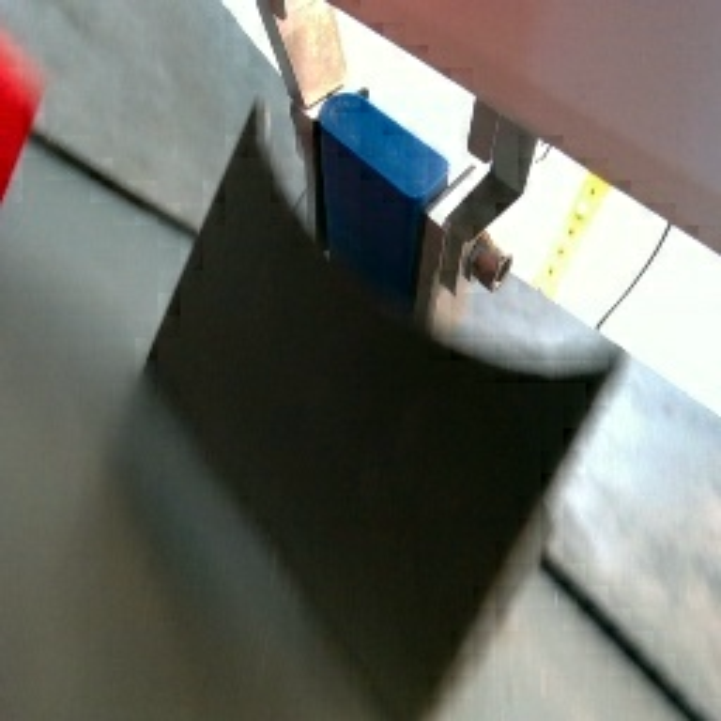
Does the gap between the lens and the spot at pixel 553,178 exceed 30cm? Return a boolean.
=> true
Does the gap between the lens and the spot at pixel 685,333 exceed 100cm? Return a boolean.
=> false
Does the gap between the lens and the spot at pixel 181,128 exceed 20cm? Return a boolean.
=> true
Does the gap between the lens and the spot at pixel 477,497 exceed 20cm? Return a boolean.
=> false
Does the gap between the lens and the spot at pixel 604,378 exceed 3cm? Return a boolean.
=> true
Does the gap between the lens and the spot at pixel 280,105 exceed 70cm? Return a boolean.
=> false
